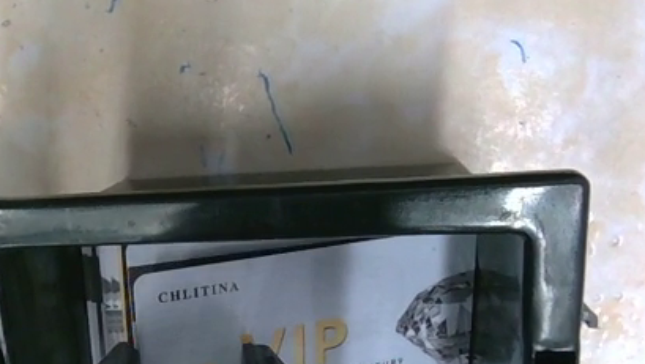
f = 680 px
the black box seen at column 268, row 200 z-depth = 13.6 centimeters.
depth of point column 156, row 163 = 20.5 centimeters.
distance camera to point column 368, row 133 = 20.1 centimeters.
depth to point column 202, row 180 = 20.5 centimeters.
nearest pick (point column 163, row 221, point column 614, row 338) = Point column 163, row 221.
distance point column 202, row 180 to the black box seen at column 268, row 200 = 7.4 centimeters.
